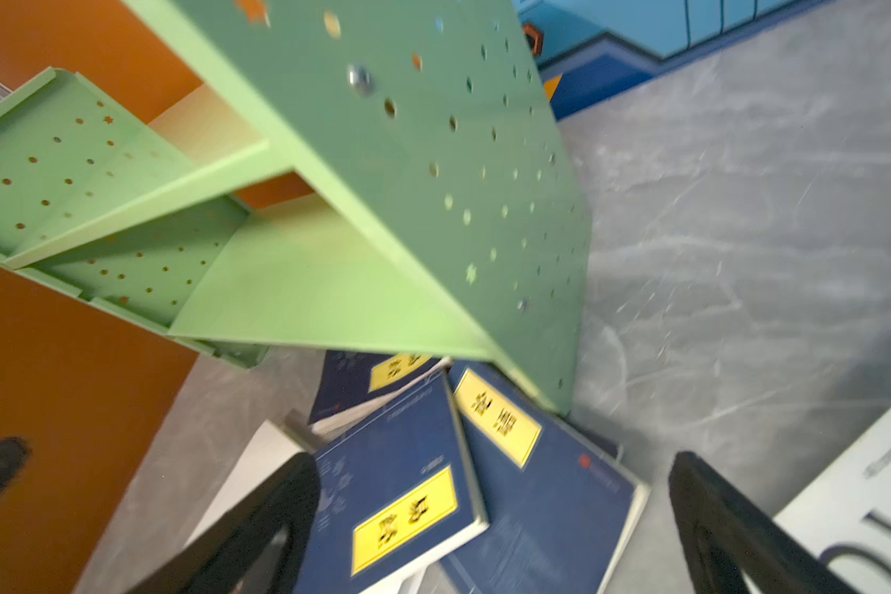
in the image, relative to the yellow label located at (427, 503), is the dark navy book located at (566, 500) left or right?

Right

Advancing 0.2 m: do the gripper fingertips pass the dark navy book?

Yes

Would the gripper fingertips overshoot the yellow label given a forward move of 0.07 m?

No

